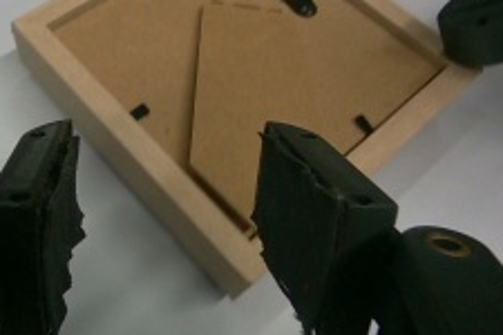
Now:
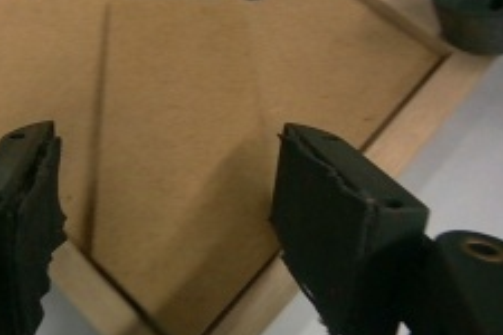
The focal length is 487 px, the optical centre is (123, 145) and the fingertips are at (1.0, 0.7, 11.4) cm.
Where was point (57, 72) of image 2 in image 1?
[161, 49]
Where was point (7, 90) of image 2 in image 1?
[124, 57]
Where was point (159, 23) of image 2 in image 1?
[238, 25]
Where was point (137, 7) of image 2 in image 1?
[222, 12]
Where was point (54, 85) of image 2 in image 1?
[159, 58]
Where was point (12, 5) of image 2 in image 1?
[129, 1]
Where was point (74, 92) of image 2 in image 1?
[174, 64]
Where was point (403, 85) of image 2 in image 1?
[412, 86]
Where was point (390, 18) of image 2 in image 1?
[404, 41]
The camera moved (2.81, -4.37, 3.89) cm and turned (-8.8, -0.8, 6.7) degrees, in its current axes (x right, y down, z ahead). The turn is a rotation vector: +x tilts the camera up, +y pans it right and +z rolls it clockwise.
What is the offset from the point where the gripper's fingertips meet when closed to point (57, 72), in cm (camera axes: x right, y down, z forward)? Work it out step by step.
Same point in image 1: (161, 49)
Lens distortion: small
Without the rotation = (161, 49) rotated by (8.8, 0.8, -6.7) degrees = (153, -36)
Parallax in y = -36 - 72 = -108 px
Pixels from centre = -36 - 145 = -181 px
Depth = (focal length × move down - pixels from centre × move ahead) / parallax = (487 × (-4.37) - (-181) × 3.89) / (-108) = (-2128.19 - (-704.09)) / (-108) = -1424.1 / (-108) = 13.2 cm
Right of the camera = (x - centre x) × depth / focal length = (57 - 123) × 13.2 / 487 = -1.8 cm
Down from the camera = (y - centre y) × depth / focal length = (72 - 145) × 13.2 / 487 = -2.0 cm
Offset = (right, down, depth) - fingertips = (-1.8, -2.0, 13.2) - (1.0, 0.7, 11.4) = (-2.8, -2.7, 1.8) cm
Is that point where the fingertips would close? no
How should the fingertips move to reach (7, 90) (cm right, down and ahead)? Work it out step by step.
Same point in image 1: (124, 57)
Lens distortion: small
Without the rotation = (124, 57) rotated by (8.8, 0.8, -6.7) degrees = (116, -23)
Parallax in y = -23 - 90 = -113 px
Pixels from centre = -23 - 145 = -168 px
Depth = (focal length × move down - pixels from centre × move ahead) / parallax = (487 × (-4.37) - (-168) × 3.89) / (-113) = (-2128.19 - (-653.52)) / (-113) = -1474.67 / (-113) = 13.1 cm
Right of the camera = (x - centre x) × depth / focal length = (7 - 123) × 13.1 / 487 = -3.1 cm
Down from the camera = (y - centre y) × depth / focal length = (90 - 145) × 13.1 / 487 = -1.5 cm
Offset = (right, down, depth) - fingertips = (-3.1, -1.5, 13.1) - (1.0, 0.7, 11.4) = (-4.1, -2.2, 1.7) cm
Is that point where the fingertips would close? no
